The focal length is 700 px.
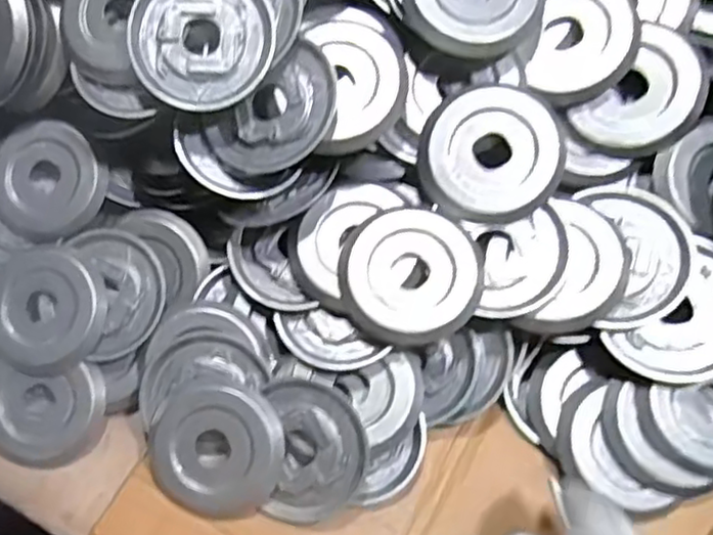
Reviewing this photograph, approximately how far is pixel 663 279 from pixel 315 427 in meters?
0.224

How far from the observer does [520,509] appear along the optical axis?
0.441m

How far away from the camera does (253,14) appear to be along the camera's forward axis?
0.425m

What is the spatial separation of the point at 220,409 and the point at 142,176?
171mm

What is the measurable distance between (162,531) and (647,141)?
0.381m

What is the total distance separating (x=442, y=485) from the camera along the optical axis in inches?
17.49

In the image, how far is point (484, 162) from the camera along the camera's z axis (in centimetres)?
44.9

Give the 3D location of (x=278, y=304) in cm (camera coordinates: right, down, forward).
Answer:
(-5.1, 2.4, 44.3)

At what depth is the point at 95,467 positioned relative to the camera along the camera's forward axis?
432 mm

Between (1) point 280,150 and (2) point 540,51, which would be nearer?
(1) point 280,150

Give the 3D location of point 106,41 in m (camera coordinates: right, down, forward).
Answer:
(-0.157, -0.141, 0.427)

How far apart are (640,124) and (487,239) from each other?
0.115 meters

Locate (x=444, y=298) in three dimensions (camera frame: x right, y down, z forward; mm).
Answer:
(50, 19, 429)

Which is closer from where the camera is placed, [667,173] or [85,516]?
[85,516]

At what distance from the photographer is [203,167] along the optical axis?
17.07 inches

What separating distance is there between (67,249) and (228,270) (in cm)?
11.0

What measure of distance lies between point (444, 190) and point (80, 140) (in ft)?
0.800

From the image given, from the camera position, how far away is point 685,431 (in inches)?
17.26

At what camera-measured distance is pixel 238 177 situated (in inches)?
17.18

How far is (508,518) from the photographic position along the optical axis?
0.440 metres

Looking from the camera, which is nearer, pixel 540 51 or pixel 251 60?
pixel 251 60
